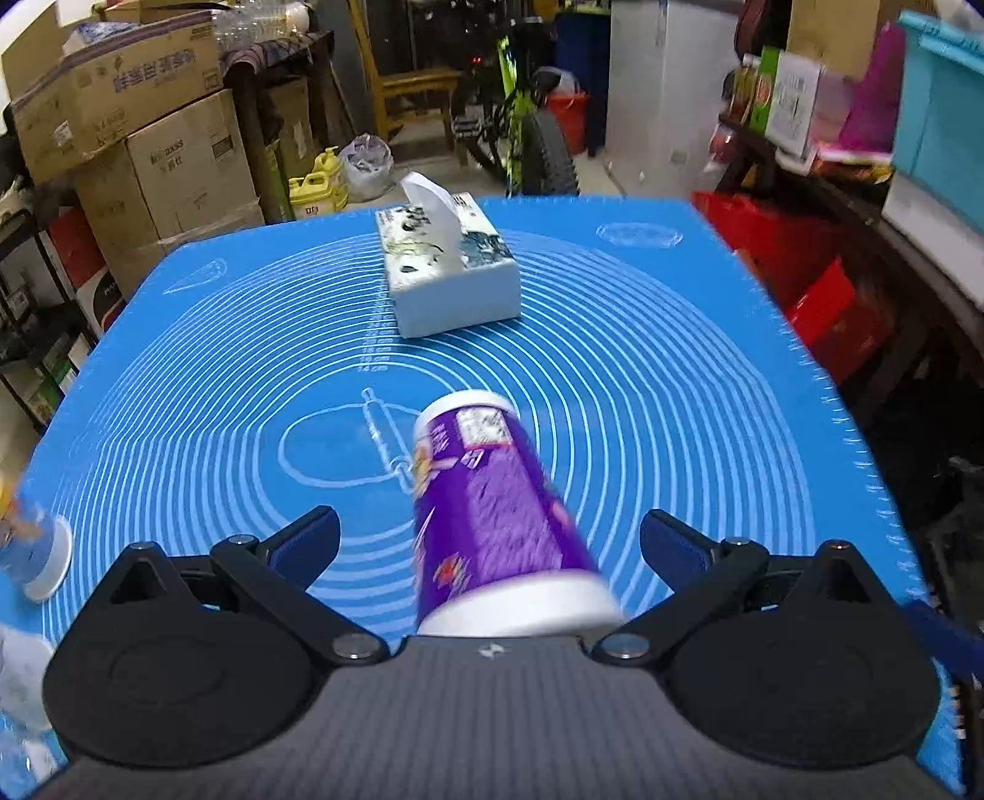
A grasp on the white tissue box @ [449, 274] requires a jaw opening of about 0.08 m.
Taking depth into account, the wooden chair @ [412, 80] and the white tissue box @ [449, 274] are 1.68 m apart.
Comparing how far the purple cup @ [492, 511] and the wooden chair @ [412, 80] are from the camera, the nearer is the purple cup.
